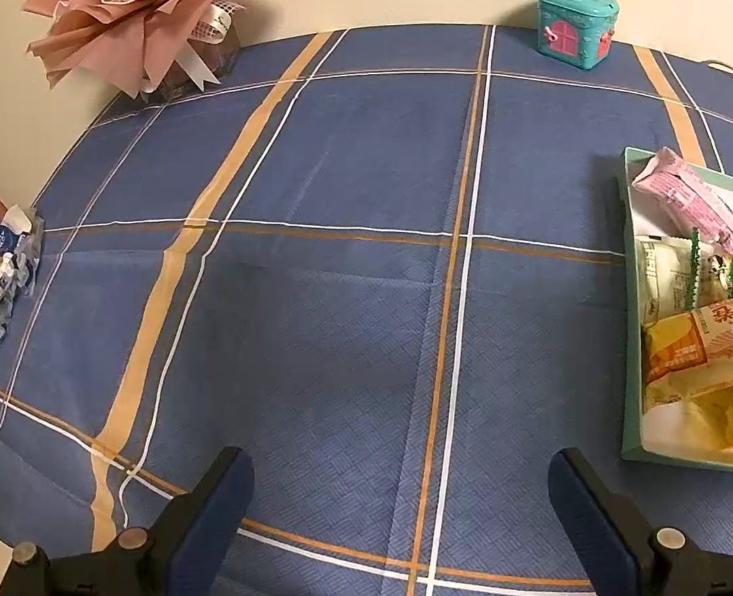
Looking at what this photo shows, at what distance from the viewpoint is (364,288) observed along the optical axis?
0.896 feet

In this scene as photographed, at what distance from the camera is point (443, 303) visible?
25.6 centimetres

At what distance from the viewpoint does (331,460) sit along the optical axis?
0.22 m

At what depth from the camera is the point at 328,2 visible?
0.48 metres

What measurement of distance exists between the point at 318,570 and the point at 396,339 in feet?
0.46

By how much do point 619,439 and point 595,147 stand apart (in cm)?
24.2

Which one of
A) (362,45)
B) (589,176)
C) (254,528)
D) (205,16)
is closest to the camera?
(254,528)

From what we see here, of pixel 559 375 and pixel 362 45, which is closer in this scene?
pixel 559 375

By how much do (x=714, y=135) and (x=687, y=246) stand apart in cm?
20.5

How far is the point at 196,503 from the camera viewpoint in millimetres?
78

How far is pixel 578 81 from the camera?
1.170 ft

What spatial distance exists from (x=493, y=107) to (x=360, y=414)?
0.29 m

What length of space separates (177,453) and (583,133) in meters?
0.40

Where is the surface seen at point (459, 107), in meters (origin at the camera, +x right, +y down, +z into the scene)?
(0.083, -0.179, 0.354)

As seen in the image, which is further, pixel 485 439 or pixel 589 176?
pixel 589 176

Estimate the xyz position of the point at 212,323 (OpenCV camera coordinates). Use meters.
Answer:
(-0.110, 0.016, 0.284)

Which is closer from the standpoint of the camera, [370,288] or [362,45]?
[370,288]

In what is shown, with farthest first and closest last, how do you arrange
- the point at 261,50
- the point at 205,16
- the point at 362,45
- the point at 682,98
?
the point at 261,50 → the point at 362,45 → the point at 205,16 → the point at 682,98

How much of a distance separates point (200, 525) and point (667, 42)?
662mm

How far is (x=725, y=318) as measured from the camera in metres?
0.15

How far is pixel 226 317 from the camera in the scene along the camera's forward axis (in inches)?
11.18

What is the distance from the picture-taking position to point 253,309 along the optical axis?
11.13 inches

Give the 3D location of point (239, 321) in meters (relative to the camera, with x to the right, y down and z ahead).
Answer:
(-0.088, 0.015, 0.280)
